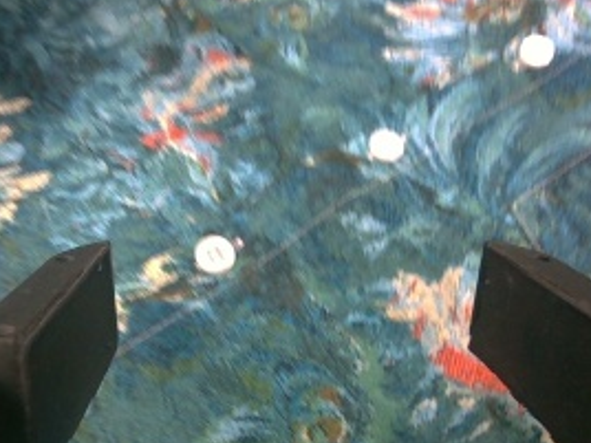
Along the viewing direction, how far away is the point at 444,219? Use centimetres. 16.4 cm.
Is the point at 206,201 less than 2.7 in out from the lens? Nope.
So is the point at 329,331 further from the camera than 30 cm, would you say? Nope.
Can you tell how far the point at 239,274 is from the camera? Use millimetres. 152 mm.
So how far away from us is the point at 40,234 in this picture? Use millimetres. 159 mm.
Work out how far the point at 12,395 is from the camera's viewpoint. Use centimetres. 6.1 cm.
